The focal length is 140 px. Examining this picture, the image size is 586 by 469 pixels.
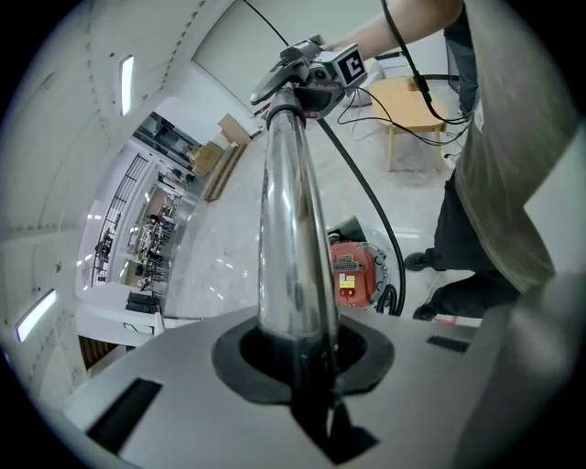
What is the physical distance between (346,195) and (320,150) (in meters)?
0.83

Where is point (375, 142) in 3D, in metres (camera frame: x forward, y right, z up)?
(1.138, 0.805, 0.914)

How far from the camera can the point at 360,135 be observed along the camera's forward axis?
128.8cm

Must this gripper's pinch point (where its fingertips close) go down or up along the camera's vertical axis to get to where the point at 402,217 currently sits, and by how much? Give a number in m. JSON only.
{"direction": "up", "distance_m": 0.159}

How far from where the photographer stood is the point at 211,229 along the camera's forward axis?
8.414ft

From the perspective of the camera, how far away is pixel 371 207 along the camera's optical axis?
3.223 ft

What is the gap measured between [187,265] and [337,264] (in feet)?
12.23

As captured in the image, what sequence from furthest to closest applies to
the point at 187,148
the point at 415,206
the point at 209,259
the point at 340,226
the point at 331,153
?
the point at 187,148, the point at 209,259, the point at 331,153, the point at 415,206, the point at 340,226

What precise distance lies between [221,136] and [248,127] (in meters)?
1.08

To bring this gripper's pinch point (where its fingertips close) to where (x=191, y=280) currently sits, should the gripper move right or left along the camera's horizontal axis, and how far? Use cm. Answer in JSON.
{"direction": "left", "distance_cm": 217.7}

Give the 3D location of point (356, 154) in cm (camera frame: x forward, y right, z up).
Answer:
(122.8, 61.3, 79.6)

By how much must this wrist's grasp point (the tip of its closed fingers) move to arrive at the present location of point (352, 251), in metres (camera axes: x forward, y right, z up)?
(0.421, 0.221, -0.022)

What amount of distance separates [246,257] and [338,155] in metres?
1.59

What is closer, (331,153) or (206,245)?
(331,153)

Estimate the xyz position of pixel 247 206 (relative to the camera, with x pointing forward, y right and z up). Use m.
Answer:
(2.033, -0.740, 0.402)

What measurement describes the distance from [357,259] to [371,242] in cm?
49.4

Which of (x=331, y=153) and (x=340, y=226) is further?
(x=331, y=153)

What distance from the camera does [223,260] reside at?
1897 mm

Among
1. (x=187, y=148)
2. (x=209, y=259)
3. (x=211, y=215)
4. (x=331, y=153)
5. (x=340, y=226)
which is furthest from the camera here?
(x=187, y=148)

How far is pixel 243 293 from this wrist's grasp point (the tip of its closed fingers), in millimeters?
1595

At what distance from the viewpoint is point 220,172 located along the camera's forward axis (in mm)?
3203

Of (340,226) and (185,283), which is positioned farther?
(185,283)

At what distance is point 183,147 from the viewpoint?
3.91 metres

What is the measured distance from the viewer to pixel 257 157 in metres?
2.58

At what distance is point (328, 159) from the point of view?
1424 millimetres

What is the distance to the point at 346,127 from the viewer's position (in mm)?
1453

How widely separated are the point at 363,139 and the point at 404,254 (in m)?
1.25
